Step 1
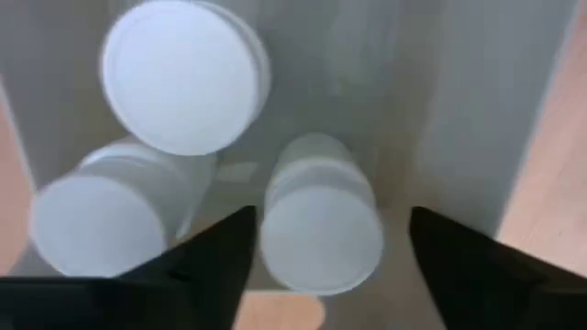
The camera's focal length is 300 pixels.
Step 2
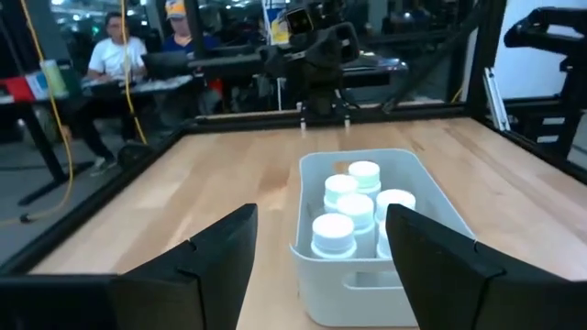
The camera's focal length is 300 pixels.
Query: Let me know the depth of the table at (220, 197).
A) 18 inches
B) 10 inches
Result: A
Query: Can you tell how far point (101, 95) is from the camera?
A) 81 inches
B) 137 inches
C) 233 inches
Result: A
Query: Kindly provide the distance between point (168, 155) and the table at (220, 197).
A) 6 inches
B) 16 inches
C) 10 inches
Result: C
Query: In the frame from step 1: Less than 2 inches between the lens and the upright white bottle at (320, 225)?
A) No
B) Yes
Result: A
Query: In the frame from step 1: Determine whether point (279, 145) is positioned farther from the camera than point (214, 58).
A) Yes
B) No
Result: A
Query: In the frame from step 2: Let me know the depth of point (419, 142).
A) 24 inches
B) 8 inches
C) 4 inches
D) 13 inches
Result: A
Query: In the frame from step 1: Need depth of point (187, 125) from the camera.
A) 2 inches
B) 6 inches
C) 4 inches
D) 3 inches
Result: D
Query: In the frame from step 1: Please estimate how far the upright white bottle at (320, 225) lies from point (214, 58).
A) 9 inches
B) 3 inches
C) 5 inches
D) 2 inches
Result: D
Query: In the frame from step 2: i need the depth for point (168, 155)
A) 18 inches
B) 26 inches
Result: B
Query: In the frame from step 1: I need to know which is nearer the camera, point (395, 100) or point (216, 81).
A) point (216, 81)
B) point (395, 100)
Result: A
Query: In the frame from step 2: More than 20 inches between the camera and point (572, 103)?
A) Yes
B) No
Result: A
